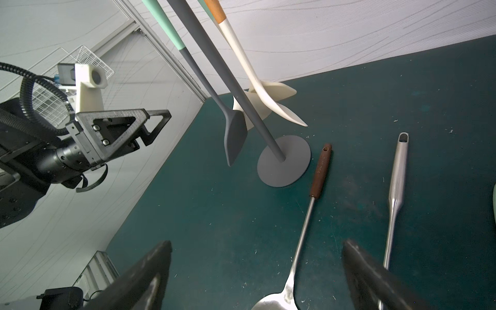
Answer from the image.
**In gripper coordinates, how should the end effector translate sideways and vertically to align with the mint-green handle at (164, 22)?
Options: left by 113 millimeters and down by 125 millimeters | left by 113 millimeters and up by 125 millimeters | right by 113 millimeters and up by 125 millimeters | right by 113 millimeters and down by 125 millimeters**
left by 113 millimeters and up by 125 millimeters

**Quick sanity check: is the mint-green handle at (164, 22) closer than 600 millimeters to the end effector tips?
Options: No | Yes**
Yes

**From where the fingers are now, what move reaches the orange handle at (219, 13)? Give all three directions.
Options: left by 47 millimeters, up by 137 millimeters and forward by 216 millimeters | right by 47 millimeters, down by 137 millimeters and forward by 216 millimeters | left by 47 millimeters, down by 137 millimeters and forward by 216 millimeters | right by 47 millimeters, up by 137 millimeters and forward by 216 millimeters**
left by 47 millimeters, up by 137 millimeters and forward by 216 millimeters

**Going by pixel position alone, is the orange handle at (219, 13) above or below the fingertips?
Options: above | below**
above

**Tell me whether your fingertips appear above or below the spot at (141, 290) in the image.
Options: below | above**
above

